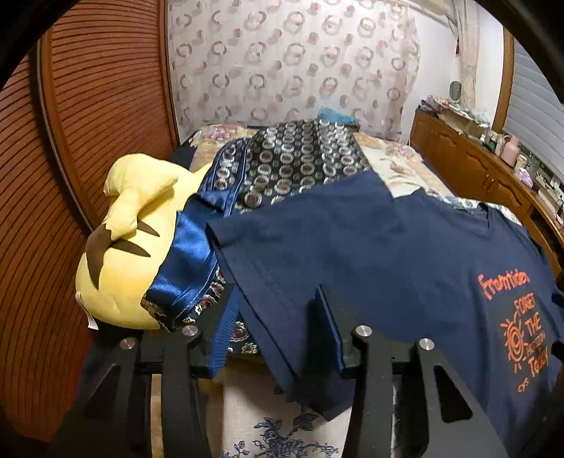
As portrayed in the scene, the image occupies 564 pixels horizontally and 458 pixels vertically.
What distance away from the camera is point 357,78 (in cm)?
144.5

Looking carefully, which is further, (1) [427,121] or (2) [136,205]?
(1) [427,121]

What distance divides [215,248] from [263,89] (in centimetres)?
189.1

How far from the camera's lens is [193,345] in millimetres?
67

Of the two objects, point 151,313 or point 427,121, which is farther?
point 427,121

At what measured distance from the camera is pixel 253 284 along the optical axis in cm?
12.8

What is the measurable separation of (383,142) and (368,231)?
52.95 inches

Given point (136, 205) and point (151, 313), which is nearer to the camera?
point (151, 313)

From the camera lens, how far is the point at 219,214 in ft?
0.574

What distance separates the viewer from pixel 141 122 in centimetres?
64.6

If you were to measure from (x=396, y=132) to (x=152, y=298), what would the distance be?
7.662 ft

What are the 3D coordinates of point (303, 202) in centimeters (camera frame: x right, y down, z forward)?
(2.2, -2.8, 17.8)

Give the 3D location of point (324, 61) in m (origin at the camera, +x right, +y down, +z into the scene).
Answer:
(0.407, -1.482, 1.365)

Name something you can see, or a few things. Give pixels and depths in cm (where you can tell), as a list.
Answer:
- dark ring-patterned pillow (293,159)
- wooden dresser (486,176)
- yellow plush toy (130,247): 29.2 cm

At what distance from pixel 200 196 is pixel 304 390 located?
16.4 cm

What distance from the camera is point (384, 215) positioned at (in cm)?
16.8

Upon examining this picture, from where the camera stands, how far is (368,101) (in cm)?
157.8

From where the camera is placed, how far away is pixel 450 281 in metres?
0.179
